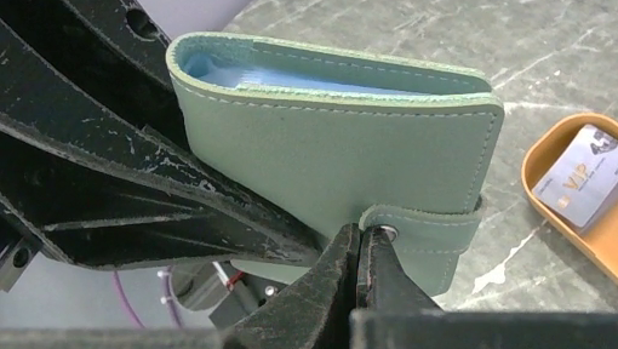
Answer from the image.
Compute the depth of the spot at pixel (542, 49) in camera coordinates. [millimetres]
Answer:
532 millimetres from the camera.
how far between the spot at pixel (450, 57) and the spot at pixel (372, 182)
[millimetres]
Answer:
Roughly 491 millimetres.
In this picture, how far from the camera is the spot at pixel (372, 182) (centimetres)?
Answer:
Around 13.0 centimetres.
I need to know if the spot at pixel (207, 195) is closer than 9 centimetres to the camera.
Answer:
no
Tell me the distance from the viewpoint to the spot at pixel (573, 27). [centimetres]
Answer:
52.3 centimetres from the camera.
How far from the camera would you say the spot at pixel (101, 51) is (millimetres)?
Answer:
138 millimetres or so.
